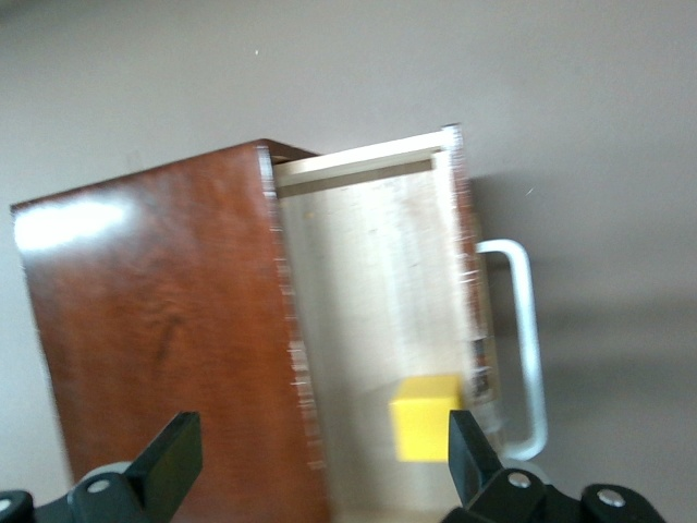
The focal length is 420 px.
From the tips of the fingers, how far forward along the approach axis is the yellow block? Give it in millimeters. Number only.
135
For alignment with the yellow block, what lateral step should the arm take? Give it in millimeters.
65 to the right
